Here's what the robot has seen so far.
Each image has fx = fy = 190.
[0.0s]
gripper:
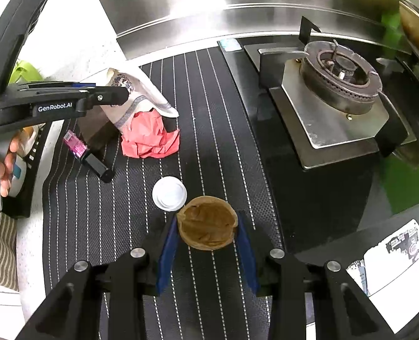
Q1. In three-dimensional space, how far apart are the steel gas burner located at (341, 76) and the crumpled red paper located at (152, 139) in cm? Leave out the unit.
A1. 23.3

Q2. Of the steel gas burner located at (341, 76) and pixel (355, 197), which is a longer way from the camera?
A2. steel gas burner located at (341, 76)

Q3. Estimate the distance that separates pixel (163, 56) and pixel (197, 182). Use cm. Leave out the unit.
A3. 25.4

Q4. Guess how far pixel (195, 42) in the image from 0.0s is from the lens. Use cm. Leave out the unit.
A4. 30.7

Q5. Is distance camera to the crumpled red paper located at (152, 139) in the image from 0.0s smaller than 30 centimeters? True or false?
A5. True

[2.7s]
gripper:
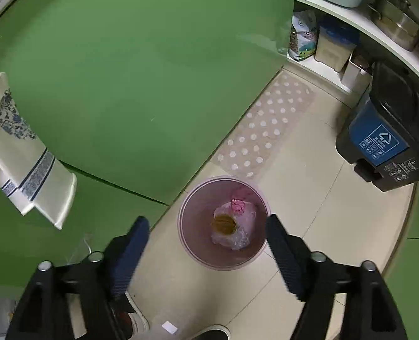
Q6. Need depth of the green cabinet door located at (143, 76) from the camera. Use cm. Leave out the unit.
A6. 25.6

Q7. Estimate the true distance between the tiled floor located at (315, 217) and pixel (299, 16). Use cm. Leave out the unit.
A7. 83.2

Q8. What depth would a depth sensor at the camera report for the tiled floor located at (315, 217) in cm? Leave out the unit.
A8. 62.8

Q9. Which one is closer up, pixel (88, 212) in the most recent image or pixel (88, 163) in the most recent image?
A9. pixel (88, 163) in the most recent image

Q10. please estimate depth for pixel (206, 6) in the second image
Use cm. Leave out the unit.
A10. 24.3

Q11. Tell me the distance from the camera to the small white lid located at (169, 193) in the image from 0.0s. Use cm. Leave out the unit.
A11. 17.7

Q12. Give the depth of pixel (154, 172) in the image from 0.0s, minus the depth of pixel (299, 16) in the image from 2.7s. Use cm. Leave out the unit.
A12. -35.5

